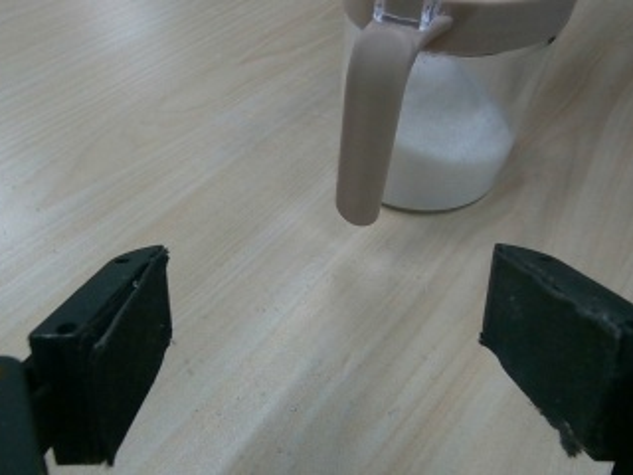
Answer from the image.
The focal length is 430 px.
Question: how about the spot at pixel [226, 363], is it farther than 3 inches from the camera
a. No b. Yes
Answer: b

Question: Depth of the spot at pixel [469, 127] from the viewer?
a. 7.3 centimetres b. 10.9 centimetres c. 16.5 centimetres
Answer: c

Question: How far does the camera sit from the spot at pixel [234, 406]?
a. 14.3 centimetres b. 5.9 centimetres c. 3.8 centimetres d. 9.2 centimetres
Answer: a

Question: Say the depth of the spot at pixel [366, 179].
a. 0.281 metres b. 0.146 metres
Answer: b

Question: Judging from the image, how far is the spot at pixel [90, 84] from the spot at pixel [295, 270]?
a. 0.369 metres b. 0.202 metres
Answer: b

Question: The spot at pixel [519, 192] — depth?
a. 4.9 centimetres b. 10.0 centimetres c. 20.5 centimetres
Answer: c

